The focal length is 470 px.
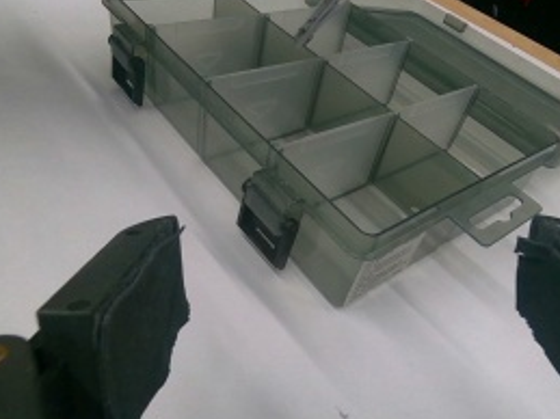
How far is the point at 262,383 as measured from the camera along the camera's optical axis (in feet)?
0.486

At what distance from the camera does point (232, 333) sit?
0.159 m

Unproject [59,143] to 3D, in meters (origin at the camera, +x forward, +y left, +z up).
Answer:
(0.212, 0.096, 0.029)

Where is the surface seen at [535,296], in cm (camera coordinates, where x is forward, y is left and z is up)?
(7.8, -4.4, -1.5)

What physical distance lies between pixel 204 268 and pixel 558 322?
127 millimetres

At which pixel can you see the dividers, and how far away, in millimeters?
[344,89], 218 millimeters

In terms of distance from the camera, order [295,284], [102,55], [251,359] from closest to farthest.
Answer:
[251,359], [295,284], [102,55]

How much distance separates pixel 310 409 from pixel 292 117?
0.467 feet

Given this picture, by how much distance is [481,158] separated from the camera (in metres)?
0.249

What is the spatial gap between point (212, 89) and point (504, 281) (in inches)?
5.72

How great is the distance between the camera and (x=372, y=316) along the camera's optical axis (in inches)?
6.80

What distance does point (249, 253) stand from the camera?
185 millimetres

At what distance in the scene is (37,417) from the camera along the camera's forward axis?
5.3 centimetres

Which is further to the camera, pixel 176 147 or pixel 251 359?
pixel 176 147

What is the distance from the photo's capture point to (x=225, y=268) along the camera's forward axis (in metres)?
0.178

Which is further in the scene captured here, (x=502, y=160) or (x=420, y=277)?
(x=502, y=160)

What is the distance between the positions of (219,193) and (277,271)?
47 mm

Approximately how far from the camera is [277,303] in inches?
6.71
